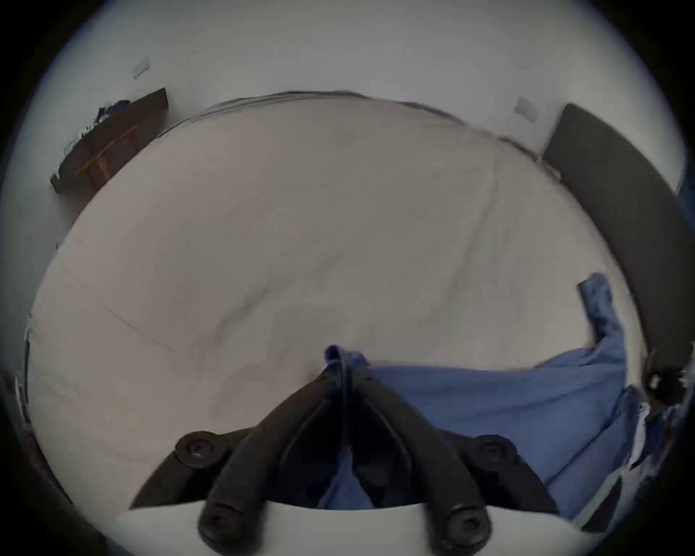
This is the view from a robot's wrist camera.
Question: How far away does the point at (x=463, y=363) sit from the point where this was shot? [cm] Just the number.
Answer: 14.0

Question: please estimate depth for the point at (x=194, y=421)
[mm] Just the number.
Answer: 96

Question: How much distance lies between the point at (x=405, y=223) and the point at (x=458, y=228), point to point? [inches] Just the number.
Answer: 3.0

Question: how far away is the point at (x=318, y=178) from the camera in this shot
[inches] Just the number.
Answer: 11.1

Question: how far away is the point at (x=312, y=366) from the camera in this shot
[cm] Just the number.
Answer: 13.3

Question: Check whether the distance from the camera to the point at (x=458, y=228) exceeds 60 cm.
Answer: no

